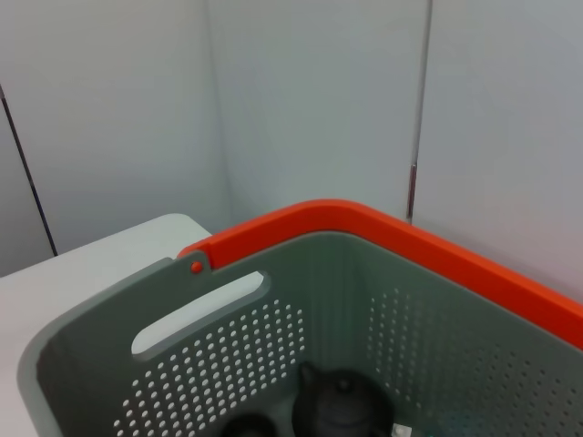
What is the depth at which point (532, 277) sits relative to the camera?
373 mm

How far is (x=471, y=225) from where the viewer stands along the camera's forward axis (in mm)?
406

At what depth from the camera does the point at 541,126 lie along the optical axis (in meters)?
0.330

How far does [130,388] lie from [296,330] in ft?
0.471

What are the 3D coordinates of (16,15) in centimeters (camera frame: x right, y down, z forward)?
(-31.8, -23.4, 63.1)

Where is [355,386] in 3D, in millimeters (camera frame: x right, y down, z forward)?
(47, 131, 440)

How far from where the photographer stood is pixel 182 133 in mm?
775

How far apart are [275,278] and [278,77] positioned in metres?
0.253

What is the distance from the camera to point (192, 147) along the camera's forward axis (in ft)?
2.595

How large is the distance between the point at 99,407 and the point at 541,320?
280 mm

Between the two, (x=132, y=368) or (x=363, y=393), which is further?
(x=363, y=393)

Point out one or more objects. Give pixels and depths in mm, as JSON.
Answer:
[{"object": "bin", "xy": [227, 364], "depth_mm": 432}]

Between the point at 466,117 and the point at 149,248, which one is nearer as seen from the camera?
the point at 466,117

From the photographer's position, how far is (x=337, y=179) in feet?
1.801

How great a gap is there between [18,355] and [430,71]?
475 millimetres

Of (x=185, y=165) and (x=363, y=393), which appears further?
(x=185, y=165)

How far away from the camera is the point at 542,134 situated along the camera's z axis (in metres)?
0.331

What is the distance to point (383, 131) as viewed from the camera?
0.461m
